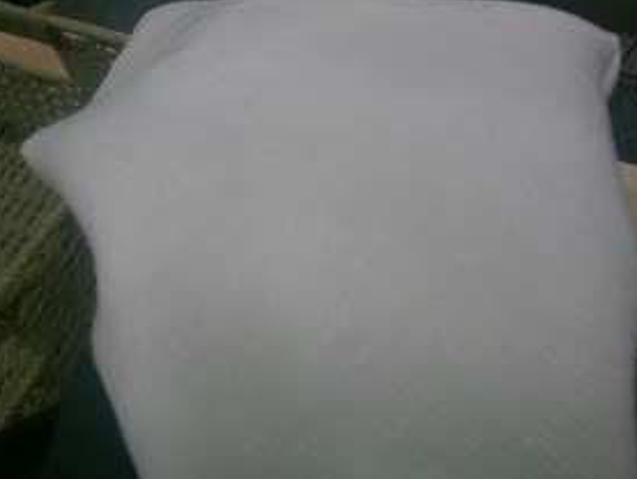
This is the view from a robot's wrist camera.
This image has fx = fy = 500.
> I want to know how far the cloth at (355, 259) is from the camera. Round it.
about 0.06 m
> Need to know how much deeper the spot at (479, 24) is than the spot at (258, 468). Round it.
about 0.03 m
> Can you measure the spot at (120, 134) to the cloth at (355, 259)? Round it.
about 0.04 m
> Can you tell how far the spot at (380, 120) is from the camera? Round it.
about 0.07 m
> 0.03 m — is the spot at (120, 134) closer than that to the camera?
no
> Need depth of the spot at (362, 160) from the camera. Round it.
about 0.07 m
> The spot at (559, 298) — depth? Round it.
about 0.06 m
